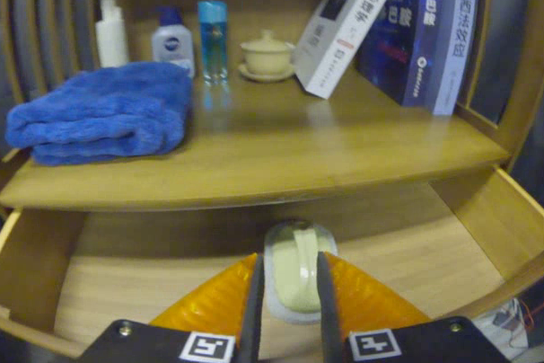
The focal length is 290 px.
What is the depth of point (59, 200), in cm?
18.7
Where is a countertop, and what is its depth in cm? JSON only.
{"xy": [267, 156], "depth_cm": 26.1}
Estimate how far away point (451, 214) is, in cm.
34.9
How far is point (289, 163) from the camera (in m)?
0.25
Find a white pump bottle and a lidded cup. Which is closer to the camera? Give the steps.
White pump bottle: pixel (111, 29), depth ≈ 33.7 cm
Lidded cup: pixel (267, 55), depth ≈ 39.6 cm
Compare the depths: 33.7 < 39.6
Closer to the camera: white pump bottle
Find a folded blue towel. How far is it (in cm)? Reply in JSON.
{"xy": [100, 111], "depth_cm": 21.7}
